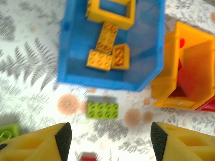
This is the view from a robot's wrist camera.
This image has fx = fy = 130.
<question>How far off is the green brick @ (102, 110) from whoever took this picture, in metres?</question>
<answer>0.260</answer>
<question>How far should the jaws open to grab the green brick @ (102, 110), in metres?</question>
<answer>0.030</answer>
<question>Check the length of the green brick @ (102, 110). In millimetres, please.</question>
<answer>63</answer>
